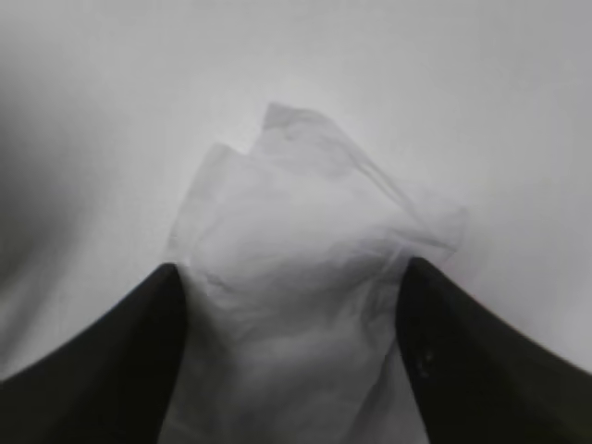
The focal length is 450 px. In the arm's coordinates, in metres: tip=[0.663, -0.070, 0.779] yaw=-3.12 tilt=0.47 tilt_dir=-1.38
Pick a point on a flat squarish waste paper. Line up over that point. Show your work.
Flat squarish waste paper: at (296, 268)
Spot straight below the gripper: (293, 300)
Error right in the picture ≈ 0.001 m
Error up in the picture ≈ 0.009 m
Picture right, in the arm's axes = (cos(yaw), sin(yaw)) = (cos(-3.12), sin(-3.12)) = (-1.000, -0.022)
Picture up, in the arm's axes = (-sin(yaw), cos(yaw)) = (0.022, -1.000)
Move = error right × picture right + error up × picture up = 0.001 × (-1.000, -0.022) + 0.009 × (0.022, -1.000) = (-0.001, -0.009) m
New position = tip + move = (0.663, -0.070) + (-0.001, -0.009) = (0.662, -0.079) m
Length of the move = √((-0.001)² + (-0.009)²) = 0.009 m
Lined up before moving (within 0.02 m)? 0.009 < 0.02, so yes
